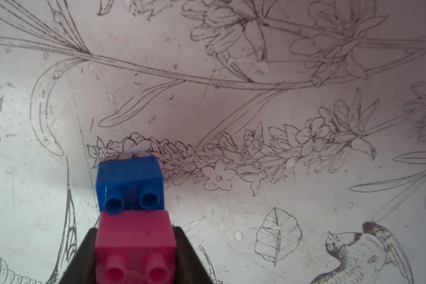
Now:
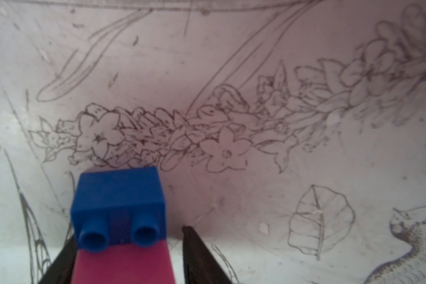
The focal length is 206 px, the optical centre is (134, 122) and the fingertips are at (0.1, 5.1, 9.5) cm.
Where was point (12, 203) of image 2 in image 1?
[60, 196]
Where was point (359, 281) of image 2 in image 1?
out of view
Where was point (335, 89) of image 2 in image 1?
[293, 144]
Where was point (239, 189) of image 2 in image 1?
[224, 204]
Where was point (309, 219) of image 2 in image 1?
[270, 233]
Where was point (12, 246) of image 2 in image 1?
[50, 230]
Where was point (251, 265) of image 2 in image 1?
[226, 265]
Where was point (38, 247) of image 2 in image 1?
[70, 233]
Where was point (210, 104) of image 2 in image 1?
[212, 143]
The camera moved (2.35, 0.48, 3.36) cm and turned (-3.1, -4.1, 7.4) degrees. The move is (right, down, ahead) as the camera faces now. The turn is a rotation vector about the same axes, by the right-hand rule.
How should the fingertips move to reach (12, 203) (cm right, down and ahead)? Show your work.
Same point in image 1: (60, 196)
Lens distortion: small
Corrected for the turn = (60, 196) rotated by (3.1, 4.1, -7.4) degrees = (86, 190)
Parallax in x = 86 - 12 = 74 px
Pixels from centre = 86 - 134 = -48 px
Depth = (focal length * move right - pixels from centre * move ahead) / parallax = (206 * 2.35 - (-48) * 3.36) / 74 = (484.1 - (-161.28)) / 74 = 645.38 / 74 = 8.7 cm
Right of the camera ~ -5.2 cm
Down from the camera ~ 3.2 cm
Offset = (right, down, depth) - fingertips = (-5.2, 3.2, 8.7) - (0.1, 5.1, 9.5) = (-5.3, -1.9, -0.8) cm
Would the fingertips close on that exact spot? no
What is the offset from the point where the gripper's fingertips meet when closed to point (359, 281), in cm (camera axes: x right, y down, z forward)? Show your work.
Same point in image 1: out of view, so can't triangulate
Estimated depth ~ 12.0 cm
Right of the camera ~ 13.2 cm
Down from the camera ~ 8.7 cm
Offset = (right, down, depth) - fingertips = (13.2, 8.7, 12.0) - (0.1, 5.1, 9.5) = (13.1, 3.6, 2.5) cm
Would the fingertips close on that exact spot? no
